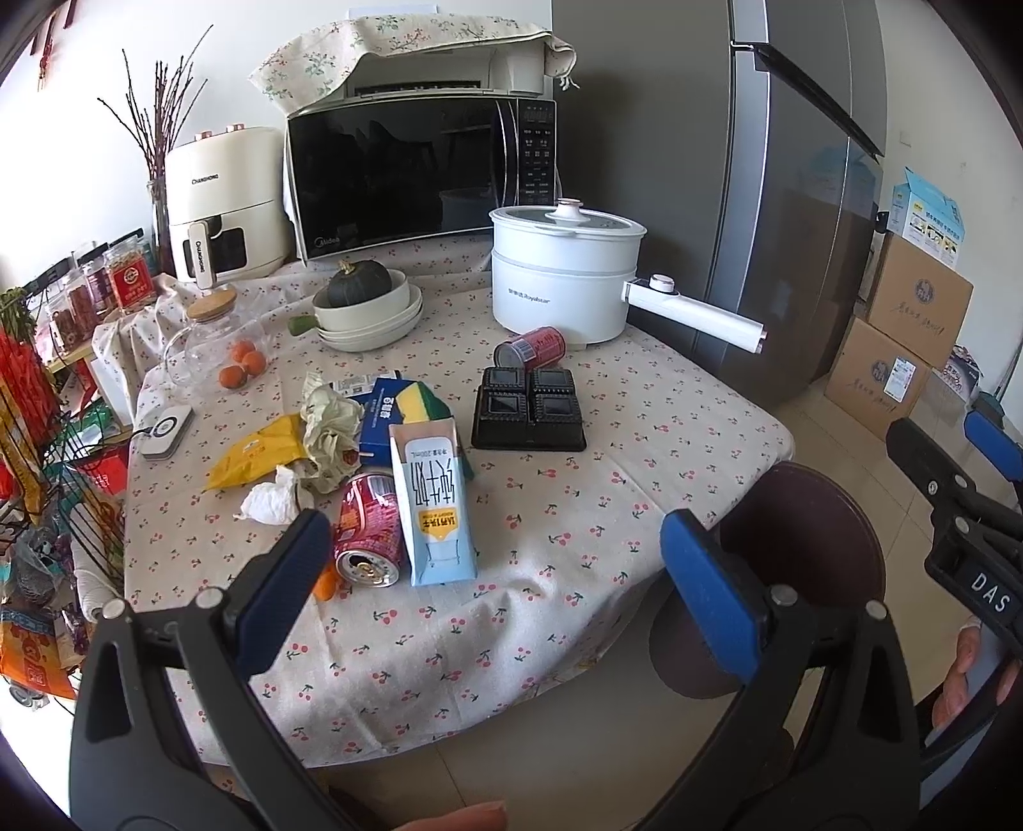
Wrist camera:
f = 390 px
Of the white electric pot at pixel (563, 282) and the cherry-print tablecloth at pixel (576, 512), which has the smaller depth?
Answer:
the cherry-print tablecloth
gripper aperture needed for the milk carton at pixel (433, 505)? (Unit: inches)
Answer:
~2in
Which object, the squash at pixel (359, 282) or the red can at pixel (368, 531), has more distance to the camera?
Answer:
the squash
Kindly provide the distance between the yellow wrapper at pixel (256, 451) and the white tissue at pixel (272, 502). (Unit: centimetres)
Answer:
~10cm
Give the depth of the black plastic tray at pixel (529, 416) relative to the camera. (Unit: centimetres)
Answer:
~38cm
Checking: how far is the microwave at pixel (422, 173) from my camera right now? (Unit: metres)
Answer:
~0.54m
